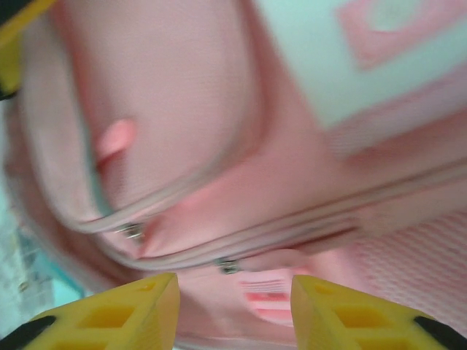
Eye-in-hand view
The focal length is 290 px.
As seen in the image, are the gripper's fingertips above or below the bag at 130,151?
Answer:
The gripper's fingertips appear below the bag at 130,151 in the image.
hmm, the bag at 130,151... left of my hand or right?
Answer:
For alignment with the bag at 130,151, the direction of travel is left.
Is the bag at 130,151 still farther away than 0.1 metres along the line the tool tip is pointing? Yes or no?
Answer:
No.
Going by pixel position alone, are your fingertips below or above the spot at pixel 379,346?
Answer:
In the picture, the fingertips are above the spot at pixel 379,346.
